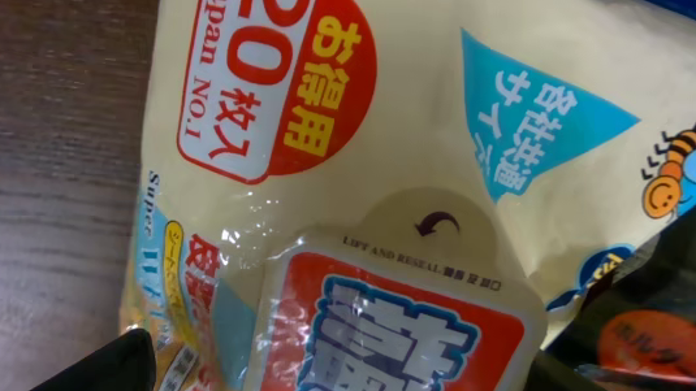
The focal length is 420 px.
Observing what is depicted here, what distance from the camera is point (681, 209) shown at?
7.6 centimetres

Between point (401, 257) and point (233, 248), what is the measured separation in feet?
0.099

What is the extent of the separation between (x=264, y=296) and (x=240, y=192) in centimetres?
2.0

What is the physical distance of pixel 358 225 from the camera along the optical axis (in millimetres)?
72

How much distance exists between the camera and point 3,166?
0.109 m

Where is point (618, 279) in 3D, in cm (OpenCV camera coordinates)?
(6.2, 2.0, 10.1)

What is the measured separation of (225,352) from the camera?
8.3cm

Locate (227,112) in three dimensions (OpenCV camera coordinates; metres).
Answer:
(-0.021, -0.015, 0.073)

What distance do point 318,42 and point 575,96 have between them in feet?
0.141

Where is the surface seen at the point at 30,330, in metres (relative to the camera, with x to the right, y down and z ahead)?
(-0.097, 0.041, 0.121)

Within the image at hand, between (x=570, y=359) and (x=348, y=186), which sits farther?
(x=570, y=359)

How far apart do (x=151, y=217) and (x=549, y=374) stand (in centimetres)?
8.0

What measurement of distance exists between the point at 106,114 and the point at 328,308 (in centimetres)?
8.0

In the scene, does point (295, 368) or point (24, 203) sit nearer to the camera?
point (295, 368)

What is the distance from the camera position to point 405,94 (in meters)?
0.068

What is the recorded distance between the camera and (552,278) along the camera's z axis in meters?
0.076

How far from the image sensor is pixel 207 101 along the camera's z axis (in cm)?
7.4

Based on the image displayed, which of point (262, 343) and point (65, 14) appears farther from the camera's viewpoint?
point (65, 14)

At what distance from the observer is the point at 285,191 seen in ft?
0.236

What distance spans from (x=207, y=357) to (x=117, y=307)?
5.0 centimetres

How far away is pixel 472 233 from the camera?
7.2 cm
